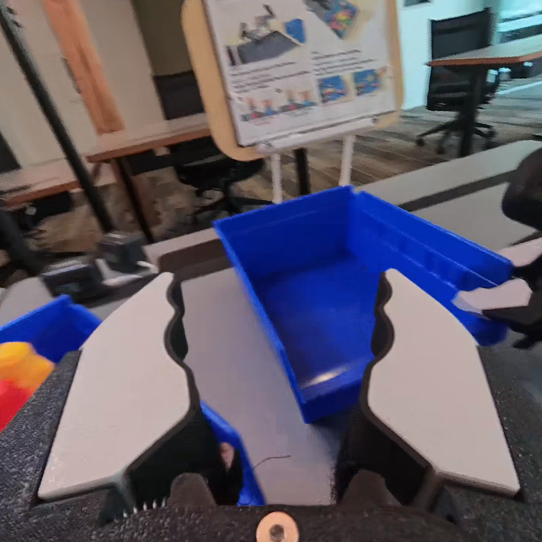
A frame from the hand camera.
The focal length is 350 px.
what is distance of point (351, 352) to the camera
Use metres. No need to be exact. 0.37 m
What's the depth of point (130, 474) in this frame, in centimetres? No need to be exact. 6 cm
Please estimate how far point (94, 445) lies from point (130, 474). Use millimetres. 10 mm
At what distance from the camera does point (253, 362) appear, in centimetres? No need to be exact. 38 cm
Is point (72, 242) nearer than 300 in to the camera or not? yes
